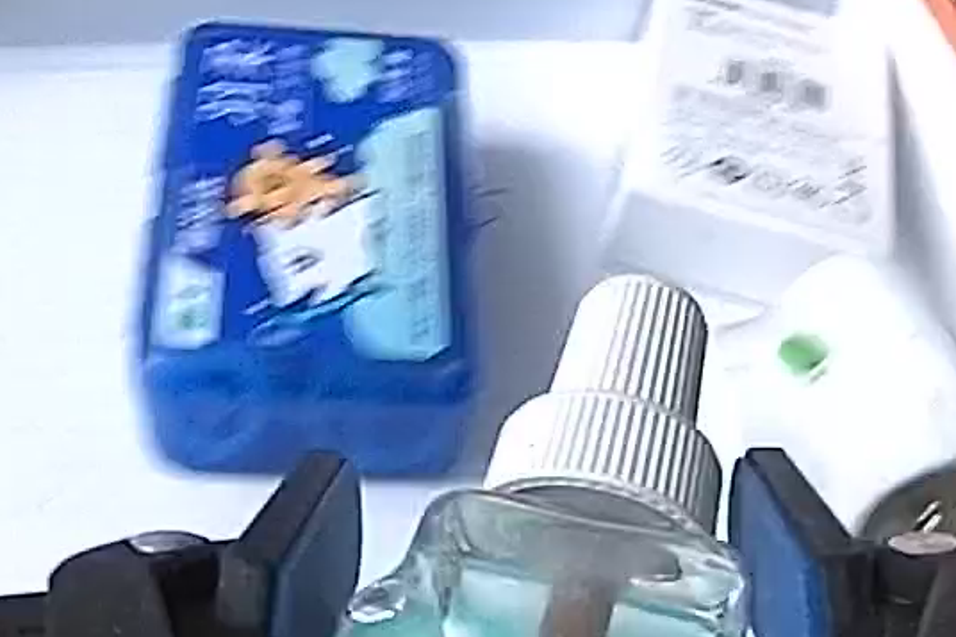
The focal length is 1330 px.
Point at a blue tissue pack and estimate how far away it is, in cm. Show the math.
Pixel: (309, 236)
Endpoints: (149, 244), (470, 253)
Apparent size = √((470 − 149)² + (253 − 244)²) = 321 px
Actual size ≈ 5.6 cm
Distance from the camera = focal length × actual size / apparent size = 1330 × 5.6 / 321 = 23.2 cm
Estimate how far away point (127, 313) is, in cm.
24.9
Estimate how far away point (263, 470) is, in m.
0.23
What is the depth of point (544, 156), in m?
0.30
